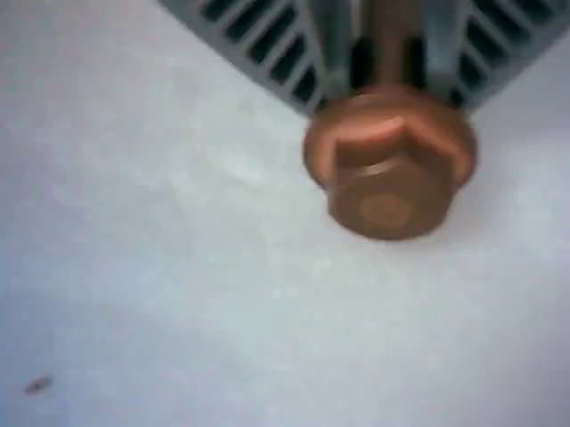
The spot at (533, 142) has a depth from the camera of 12.2 cm.
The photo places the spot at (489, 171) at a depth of 12.7 cm.
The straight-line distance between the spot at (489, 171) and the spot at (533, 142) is 1.4 cm.
